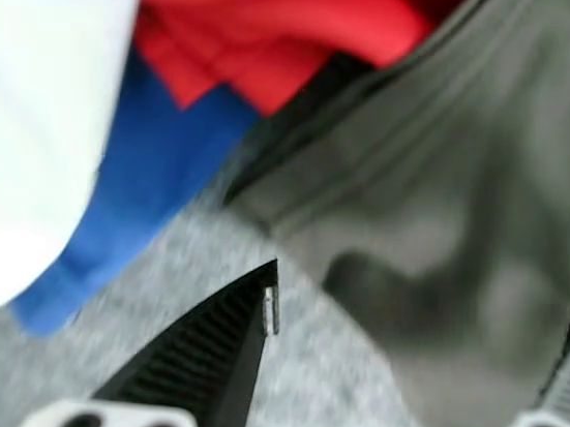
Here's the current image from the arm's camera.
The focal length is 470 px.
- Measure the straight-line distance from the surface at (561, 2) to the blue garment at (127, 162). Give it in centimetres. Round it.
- roughly 11 centimetres
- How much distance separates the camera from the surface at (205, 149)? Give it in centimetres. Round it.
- roughly 11 centimetres
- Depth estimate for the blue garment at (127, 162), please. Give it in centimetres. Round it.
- roughly 12 centimetres
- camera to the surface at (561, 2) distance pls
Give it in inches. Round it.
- roughly 4 inches
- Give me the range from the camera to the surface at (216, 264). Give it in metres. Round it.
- roughly 0.13 metres
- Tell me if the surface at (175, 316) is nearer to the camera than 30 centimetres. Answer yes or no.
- yes
